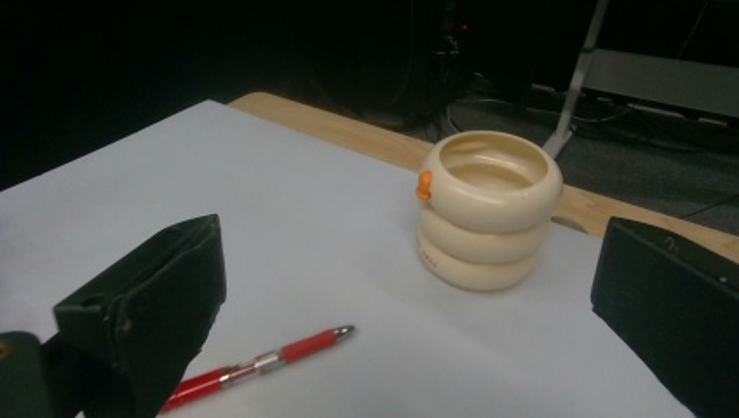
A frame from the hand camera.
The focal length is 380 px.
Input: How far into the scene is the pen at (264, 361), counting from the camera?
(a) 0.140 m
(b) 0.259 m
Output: b
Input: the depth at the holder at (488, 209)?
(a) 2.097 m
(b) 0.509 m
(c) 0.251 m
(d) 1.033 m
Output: c
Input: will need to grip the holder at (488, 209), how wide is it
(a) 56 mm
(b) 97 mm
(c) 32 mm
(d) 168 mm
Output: b
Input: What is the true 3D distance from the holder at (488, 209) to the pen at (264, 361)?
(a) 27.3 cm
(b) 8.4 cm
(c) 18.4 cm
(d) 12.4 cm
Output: c
